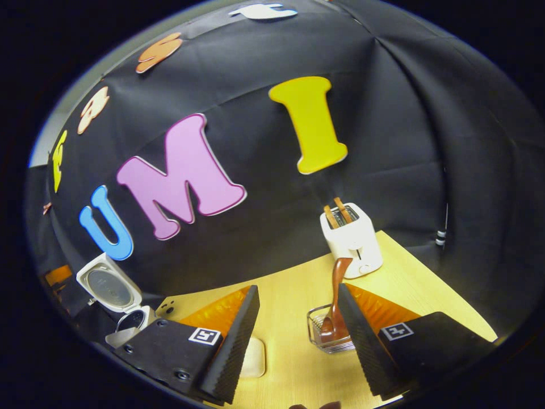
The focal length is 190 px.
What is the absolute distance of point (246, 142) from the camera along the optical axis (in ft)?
1.445

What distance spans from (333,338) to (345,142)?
533 mm

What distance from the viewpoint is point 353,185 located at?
525 millimetres

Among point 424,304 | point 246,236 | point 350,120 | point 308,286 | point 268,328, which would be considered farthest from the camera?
point 246,236

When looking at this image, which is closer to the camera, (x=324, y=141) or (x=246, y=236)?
(x=324, y=141)

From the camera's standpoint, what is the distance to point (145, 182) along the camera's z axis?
443 mm

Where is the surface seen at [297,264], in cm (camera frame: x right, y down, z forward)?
(9.0, 25.1, 63.2)

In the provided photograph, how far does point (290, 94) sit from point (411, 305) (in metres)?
0.631

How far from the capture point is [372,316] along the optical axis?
0.248ft

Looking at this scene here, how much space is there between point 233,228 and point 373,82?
670 mm

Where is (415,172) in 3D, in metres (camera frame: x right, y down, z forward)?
(0.446, -0.120, 0.438)

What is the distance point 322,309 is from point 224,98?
607mm

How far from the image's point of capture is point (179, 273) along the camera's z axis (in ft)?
2.042

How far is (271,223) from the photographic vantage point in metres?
0.552

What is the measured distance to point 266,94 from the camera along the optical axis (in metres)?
0.391

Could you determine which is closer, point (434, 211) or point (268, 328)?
point (268, 328)

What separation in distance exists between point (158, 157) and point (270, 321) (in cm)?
59.3

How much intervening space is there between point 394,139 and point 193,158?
572 mm

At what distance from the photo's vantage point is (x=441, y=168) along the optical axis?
39.4 centimetres

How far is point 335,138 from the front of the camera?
455mm

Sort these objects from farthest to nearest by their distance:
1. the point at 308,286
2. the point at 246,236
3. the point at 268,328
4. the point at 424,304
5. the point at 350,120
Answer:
the point at 246,236
the point at 308,286
the point at 350,120
the point at 268,328
the point at 424,304

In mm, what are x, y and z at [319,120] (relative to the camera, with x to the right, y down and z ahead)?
(119, -256, 427)
